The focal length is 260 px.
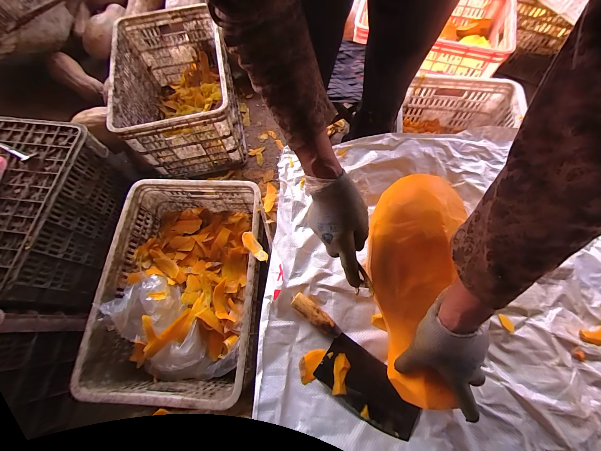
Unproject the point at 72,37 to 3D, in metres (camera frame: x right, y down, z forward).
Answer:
(-1.050, -0.865, 1.213)

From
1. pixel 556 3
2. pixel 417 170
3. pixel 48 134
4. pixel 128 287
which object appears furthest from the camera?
pixel 556 3

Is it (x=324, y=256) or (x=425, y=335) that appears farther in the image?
(x=324, y=256)

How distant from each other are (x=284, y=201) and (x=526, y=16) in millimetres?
1238

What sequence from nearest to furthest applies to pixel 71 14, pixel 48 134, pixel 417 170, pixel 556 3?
1. pixel 417 170
2. pixel 48 134
3. pixel 556 3
4. pixel 71 14

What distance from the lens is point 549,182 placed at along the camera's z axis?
198 millimetres

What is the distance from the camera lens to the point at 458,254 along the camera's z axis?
0.292 m

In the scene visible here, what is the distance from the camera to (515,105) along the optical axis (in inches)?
30.05

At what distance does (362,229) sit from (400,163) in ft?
0.891

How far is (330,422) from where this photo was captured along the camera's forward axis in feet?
1.316

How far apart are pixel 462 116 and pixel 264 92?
87.9 cm

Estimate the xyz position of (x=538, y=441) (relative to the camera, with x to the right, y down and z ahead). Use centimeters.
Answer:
(35.5, 32.2, 39.3)

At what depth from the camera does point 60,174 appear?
662 millimetres

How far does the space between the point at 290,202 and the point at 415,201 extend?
0.264 m

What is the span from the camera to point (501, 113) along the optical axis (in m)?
0.836

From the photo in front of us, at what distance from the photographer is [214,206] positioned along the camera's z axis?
82.4 cm

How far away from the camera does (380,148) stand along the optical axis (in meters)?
0.587

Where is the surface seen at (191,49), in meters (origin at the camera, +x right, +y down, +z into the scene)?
(-0.458, -0.739, 1.103)

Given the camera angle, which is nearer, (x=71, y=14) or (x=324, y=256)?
(x=324, y=256)

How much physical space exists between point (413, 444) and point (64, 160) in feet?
3.256

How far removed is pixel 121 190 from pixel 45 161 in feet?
0.864

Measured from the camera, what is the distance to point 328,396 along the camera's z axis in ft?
1.398

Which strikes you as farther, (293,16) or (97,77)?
(97,77)
